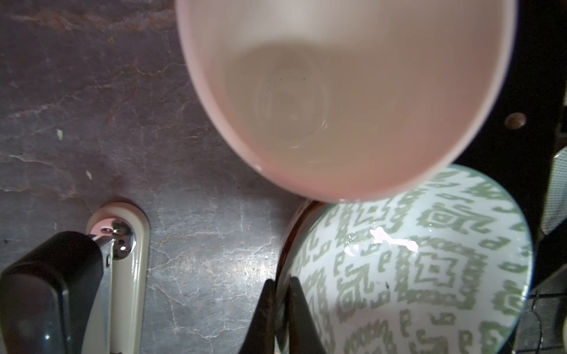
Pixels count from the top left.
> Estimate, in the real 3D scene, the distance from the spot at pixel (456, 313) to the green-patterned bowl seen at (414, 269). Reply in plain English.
The green-patterned bowl seen at (414, 269) lies at a distance from the spot at pixel (456, 313) of about 27 millimeters.
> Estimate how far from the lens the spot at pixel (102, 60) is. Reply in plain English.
The camera sees the spot at pixel (102, 60) at a depth of 128 millimeters.
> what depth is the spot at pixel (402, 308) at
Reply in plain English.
In this image, the depth of the spot at pixel (402, 308) is roughly 132 millimeters.
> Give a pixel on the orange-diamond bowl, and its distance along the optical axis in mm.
I don't see any orange-diamond bowl in this image.
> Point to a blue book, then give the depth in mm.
I don't see any blue book in this image.
